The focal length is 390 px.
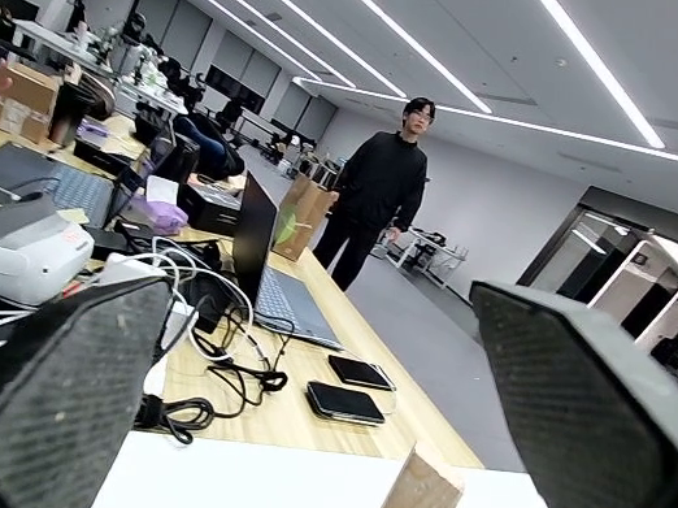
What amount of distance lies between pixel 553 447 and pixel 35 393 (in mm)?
79

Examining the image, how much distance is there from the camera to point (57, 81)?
41.97 inches

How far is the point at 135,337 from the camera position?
0.249 feet

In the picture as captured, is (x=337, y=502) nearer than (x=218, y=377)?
Yes

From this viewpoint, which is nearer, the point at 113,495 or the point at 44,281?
the point at 113,495

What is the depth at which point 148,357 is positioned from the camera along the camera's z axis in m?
0.08

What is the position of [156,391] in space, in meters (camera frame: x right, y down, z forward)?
(-0.219, 0.165, 0.454)

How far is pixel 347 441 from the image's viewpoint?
0.61 m

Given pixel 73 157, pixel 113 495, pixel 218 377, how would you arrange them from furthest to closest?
1. pixel 73 157
2. pixel 218 377
3. pixel 113 495

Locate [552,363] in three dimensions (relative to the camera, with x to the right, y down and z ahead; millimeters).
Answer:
(36, 18, 67)

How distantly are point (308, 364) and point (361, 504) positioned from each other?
0.997 feet

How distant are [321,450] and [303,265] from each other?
34.55 inches

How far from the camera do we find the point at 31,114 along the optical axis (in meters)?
0.99

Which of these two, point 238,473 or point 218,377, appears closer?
point 238,473

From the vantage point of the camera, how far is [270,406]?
591 mm

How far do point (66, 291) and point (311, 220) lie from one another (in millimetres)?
901

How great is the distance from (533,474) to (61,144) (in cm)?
137.0

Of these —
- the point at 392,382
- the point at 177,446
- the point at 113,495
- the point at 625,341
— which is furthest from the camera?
the point at 392,382

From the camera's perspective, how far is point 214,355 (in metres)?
0.62

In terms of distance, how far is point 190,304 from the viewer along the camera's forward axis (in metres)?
0.68

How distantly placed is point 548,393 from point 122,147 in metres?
1.67

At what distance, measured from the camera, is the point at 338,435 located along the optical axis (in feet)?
2.02

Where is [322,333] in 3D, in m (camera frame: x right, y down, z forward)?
(-0.040, 0.189, 0.927)
